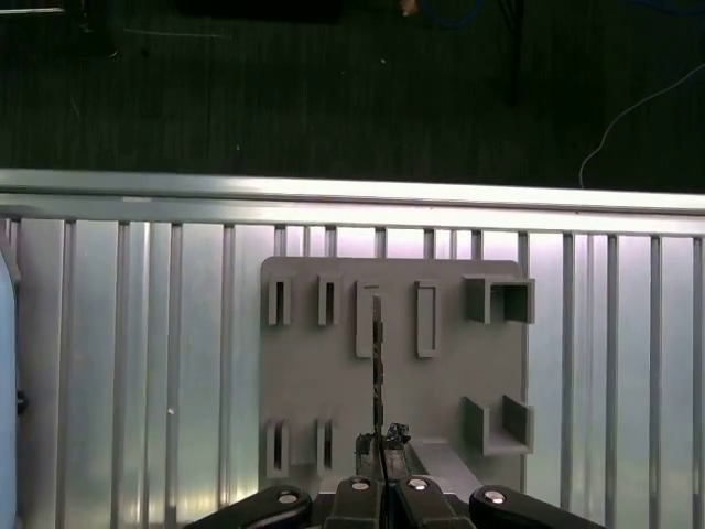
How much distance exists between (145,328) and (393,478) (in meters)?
0.269

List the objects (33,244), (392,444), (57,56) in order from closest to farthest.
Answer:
(392,444) → (33,244) → (57,56)

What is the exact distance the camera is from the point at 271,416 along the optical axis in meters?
0.332

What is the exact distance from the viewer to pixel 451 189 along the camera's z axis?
1.164 ft

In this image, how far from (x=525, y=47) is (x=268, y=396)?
1.291 meters

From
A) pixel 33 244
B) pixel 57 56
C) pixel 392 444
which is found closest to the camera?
pixel 392 444

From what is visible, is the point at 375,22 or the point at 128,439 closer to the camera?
the point at 128,439

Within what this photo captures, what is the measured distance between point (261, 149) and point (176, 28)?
0.389 meters

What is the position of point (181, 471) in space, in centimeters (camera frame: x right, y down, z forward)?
(-13.1, 15.4, 33.3)

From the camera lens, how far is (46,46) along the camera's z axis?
111.0cm

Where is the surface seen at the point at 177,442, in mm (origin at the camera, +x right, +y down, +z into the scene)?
(-133, 132, 333)

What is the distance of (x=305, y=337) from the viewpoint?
1.102 feet

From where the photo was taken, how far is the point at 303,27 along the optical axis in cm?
117.0

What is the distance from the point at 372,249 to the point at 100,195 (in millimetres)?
214

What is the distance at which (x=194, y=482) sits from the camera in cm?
33.4

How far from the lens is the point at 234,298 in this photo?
1.109 feet

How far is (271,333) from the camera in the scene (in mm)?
334

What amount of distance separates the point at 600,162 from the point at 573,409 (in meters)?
1.119

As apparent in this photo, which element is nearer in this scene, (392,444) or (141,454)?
(392,444)

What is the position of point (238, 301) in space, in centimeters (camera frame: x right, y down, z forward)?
(-8.7, 2.4, 33.8)

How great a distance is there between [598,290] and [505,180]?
91.3 cm

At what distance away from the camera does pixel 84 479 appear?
12.86 inches
